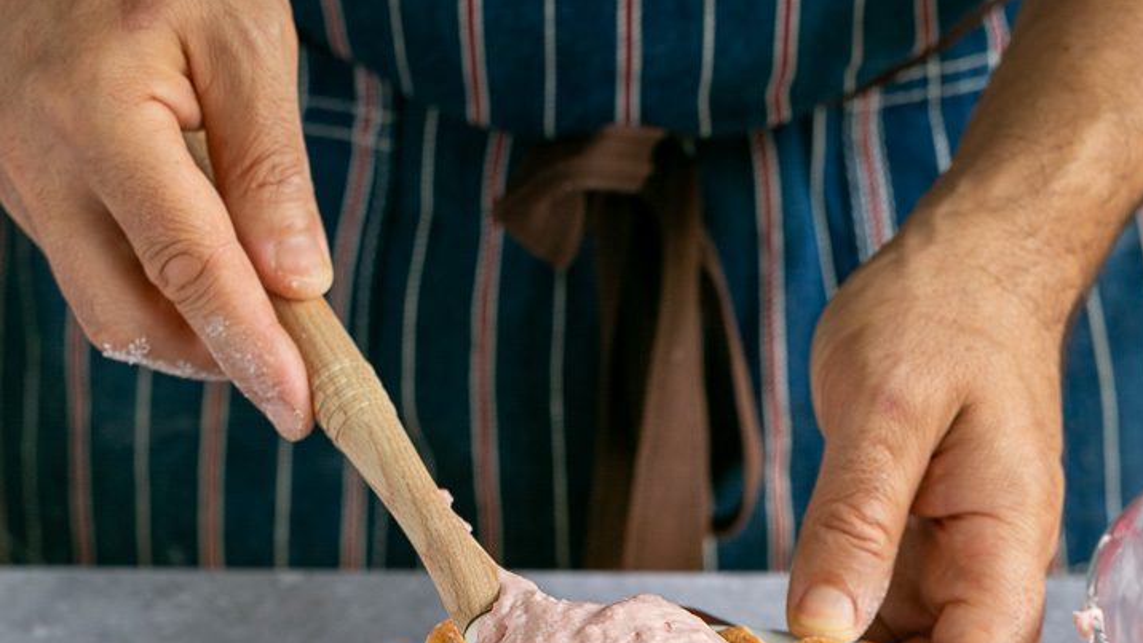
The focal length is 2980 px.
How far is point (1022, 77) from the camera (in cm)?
88.1
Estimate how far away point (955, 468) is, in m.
0.79
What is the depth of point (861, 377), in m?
0.78
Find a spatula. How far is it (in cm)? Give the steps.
Location: (383, 449)
Edge pixels: (192, 133), (484, 611)
Span in pixels = √((484 − 192)² + (611 − 133)²) = 560 px
Real span ≈ 13.3 cm
Depth = focal length × real span ÷ span in pixels = 2980 × 13.3 ÷ 560 = 70.8 cm
